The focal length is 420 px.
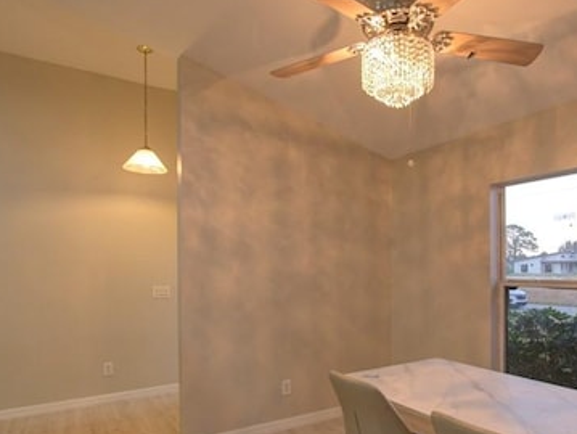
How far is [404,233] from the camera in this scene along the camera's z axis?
393 cm

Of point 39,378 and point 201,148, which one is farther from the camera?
point 39,378

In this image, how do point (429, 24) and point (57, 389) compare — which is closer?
point (429, 24)

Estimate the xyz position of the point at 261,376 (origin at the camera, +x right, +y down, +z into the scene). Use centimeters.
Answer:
(-21, 133, 337)

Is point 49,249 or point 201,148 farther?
point 49,249

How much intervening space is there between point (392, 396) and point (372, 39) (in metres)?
1.49

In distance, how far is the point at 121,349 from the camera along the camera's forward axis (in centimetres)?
441

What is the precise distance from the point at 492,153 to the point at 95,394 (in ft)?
14.0

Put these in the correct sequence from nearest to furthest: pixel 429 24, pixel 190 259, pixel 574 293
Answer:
pixel 429 24
pixel 574 293
pixel 190 259

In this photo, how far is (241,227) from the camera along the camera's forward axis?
3454mm

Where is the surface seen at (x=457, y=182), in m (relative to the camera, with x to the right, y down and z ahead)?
(1.42, -0.27, 3.41)

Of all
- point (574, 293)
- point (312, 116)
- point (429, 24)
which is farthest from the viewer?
point (312, 116)

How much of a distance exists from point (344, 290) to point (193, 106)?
1.95 metres

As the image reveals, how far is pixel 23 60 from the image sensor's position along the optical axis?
14.3 feet

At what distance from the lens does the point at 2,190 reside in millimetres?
4139

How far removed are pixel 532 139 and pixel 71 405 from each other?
4629 mm

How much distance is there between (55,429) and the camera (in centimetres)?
360

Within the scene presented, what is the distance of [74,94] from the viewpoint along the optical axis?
14.7ft

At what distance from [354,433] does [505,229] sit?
2132mm

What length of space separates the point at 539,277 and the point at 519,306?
0.27 m

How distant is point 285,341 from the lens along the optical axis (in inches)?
138

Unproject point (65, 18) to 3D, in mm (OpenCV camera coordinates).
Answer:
(-1618, -1429, 3647)

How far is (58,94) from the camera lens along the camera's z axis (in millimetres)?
4436
